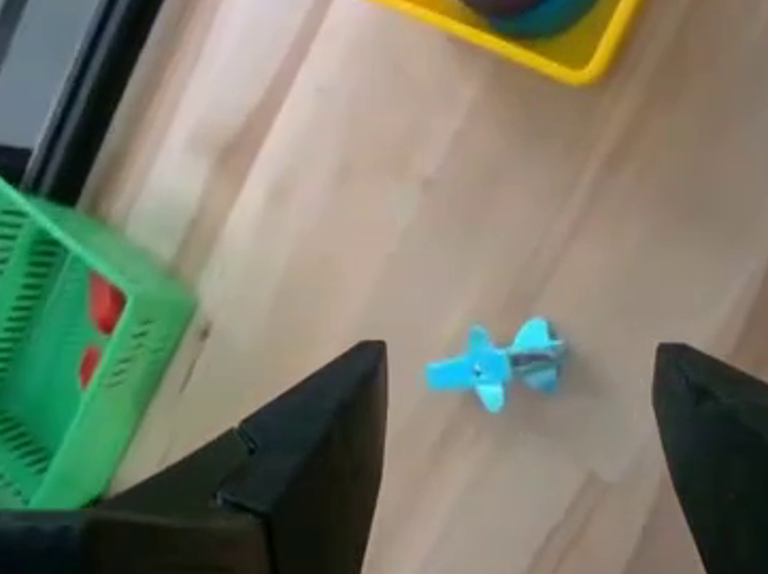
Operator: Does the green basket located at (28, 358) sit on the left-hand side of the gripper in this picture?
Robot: yes
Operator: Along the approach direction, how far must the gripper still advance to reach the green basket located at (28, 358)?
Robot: 250 mm
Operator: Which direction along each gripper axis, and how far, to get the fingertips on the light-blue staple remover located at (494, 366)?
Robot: 2 mm to the right / 65 mm down / 129 mm forward
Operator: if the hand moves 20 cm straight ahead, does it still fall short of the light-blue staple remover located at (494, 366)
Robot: no
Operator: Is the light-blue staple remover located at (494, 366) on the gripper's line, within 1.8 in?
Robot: no
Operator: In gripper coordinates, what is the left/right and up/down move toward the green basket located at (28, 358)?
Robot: 256 mm to the left / 125 mm down
